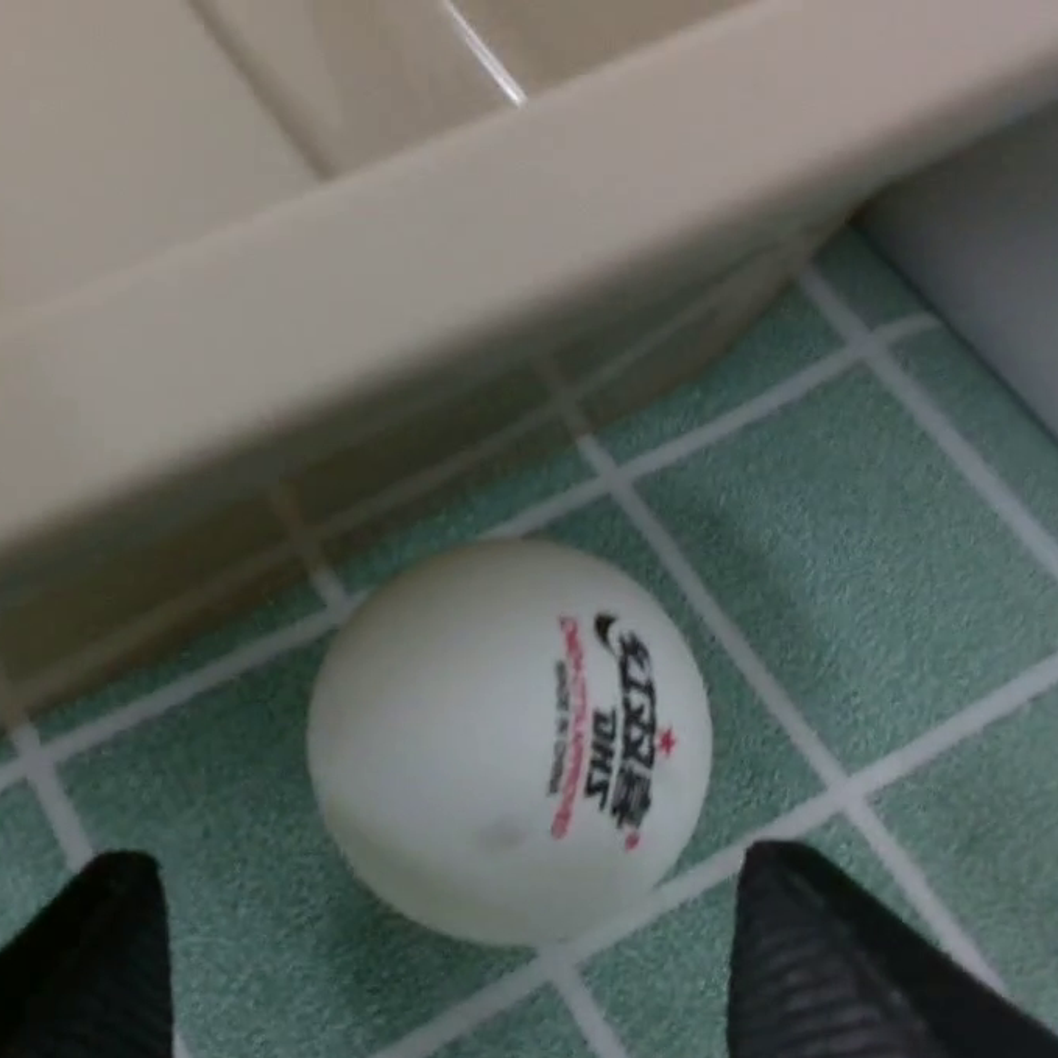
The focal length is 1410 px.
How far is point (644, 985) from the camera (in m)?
0.149
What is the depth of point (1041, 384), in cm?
18.6
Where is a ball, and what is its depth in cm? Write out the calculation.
Location: (507, 703)
Endpoints: (333, 839), (687, 648)
Apparent size = √((687 - 333)² + (839 - 648)²) = 402 px
True size ≈ 3.7 cm
Depth = focal length · true size / apparent size = 1410 · 3.7 / 402 = 13.0 cm
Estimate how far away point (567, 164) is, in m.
0.077
